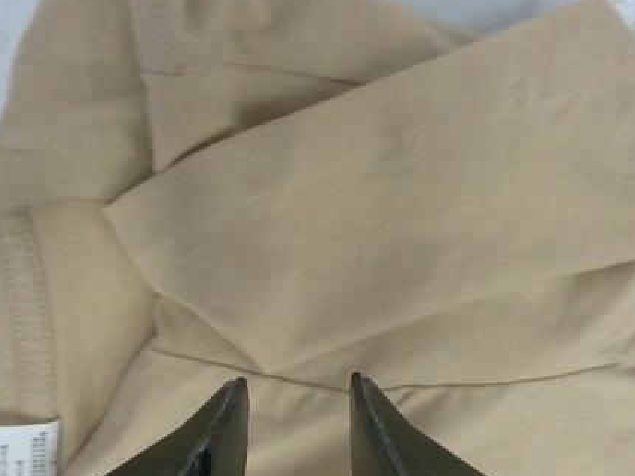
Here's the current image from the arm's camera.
[request] With the white care label as the goal, is the required motion of the tan cloth at <269, 177> to the left or to the right in the image?
A. right B. left
[reply] B. left
[request] To bring the tan cloth at <269, 177> over to the white care label, does the robot need to move it down or up in the image?
A. down B. up
[reply] A. down
